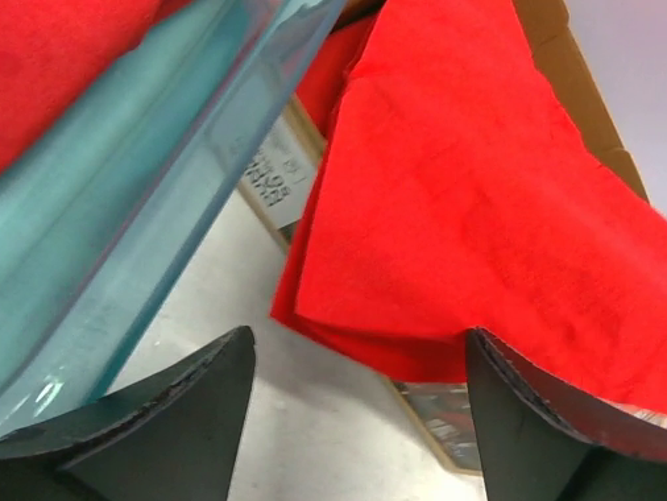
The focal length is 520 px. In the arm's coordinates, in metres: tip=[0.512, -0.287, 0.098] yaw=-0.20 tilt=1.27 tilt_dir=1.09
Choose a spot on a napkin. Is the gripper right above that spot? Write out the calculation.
Napkin: pixel (48, 20)
Spot straight below the gripper: (360, 337)
Offset right in the picture ≈ -0.086 m
Offset up in the picture ≈ 0.087 m
Picture right, in the arm's axes = (cos(yaw), sin(yaw)) = (cos(-0.20), sin(-0.20)) = (0.980, -0.199)
Picture up, in the arm's axes = (-sin(yaw), cos(yaw)) = (0.199, 0.980)
Move = offset right × picture right + offset up × picture up = -0.086 × (0.980, -0.199) + 0.087 × (0.199, 0.980) = (-0.067, 0.102) m
Target = tip + move = (0.512, -0.287) + (-0.067, 0.102) = (0.445, -0.185) m
Distance to move = √((-0.067)² + 0.102²) = 0.122 m
Lined up (within 0.02 m)? 0.122 ≥ 0.02, so no
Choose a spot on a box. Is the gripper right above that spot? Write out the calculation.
Box: pixel (438, 406)
Spot straight below the gripper: (360, 337)
Offset right in the picture ≈ 0.080 m
Offset up in the picture ≈ -0.016 m
Picture right, in the arm's axes = (cos(yaw), sin(yaw)) = (cos(-0.20), sin(-0.20)) = (0.980, -0.199)
Picture up, in the arm's axes = (-sin(yaw), cos(yaw)) = (0.199, 0.980)
Move = offset right × picture right + offset up × picture up = 0.080 × (0.980, -0.199) + (-0.016) × (0.199, 0.980) = (0.075, -0.032) m
Target = tip + move = (0.512, -0.287) + (0.075, -0.032) = (0.587, -0.319) m
Distance to move = √(0.075² + (-0.032)²) = 0.082 m
Lined up (within 0.02 m)? 0.082 ≥ 0.02, so no
